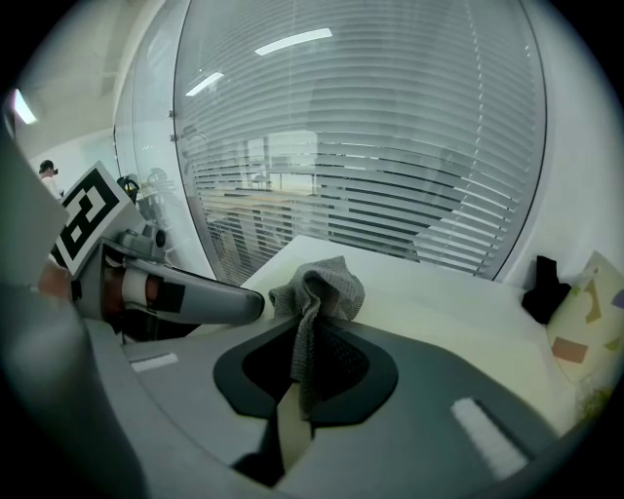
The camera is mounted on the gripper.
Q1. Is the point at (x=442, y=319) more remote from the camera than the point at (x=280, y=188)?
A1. no

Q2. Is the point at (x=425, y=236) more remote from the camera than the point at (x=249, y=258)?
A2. no

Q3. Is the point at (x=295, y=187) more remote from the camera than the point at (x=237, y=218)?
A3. no

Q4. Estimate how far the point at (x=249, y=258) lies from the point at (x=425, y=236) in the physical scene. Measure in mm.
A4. That's roughly 613 millimeters.

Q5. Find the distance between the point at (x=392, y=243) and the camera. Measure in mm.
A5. Around 315 millimeters.

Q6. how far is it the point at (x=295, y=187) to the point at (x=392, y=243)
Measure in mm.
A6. Somewhere around 264 millimeters.

